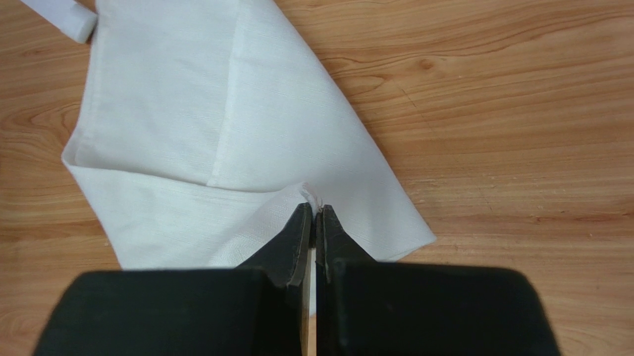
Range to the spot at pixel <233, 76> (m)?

0.261

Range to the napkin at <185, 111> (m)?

0.270

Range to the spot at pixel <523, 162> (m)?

0.209

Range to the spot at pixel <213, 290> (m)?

0.033

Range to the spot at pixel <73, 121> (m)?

0.299

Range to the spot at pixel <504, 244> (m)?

0.208

